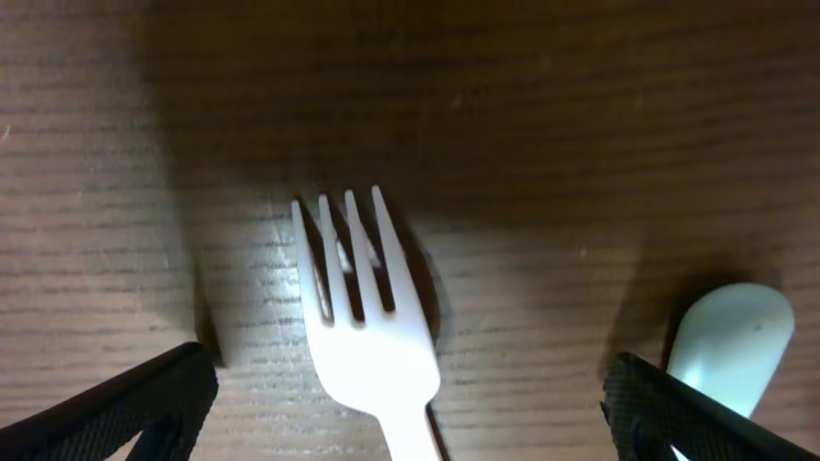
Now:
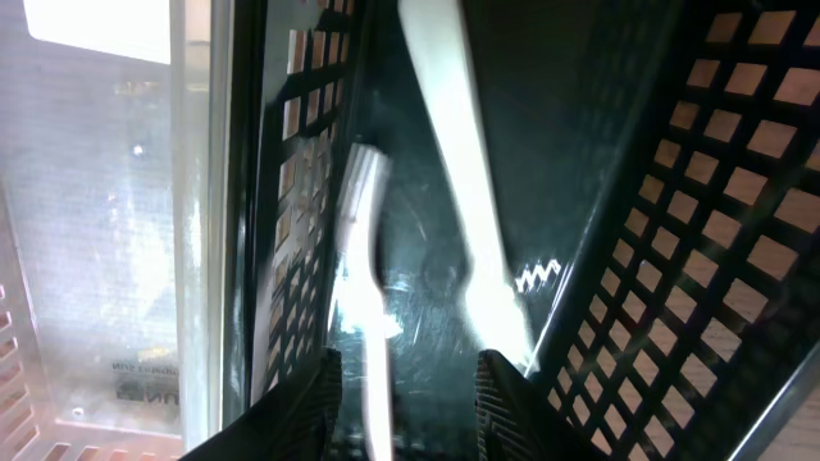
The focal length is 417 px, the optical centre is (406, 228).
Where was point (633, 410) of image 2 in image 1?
out of view
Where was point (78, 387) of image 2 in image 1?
out of view
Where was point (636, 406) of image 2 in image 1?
out of view
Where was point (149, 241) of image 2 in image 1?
out of view
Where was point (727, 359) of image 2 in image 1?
out of view
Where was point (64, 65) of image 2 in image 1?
out of view
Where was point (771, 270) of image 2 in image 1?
out of view
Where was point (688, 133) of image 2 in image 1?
out of view
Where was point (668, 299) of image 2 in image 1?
out of view
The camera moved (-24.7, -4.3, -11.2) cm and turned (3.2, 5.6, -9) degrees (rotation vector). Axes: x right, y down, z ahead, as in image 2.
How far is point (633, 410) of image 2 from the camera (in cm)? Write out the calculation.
Same point in image 1: out of view, so can't triangulate
Depth by eye ≈ 13.2 cm
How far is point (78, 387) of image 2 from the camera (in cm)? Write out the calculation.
Same point in image 1: out of view, so can't triangulate
Depth by eye ≈ 20.3 cm
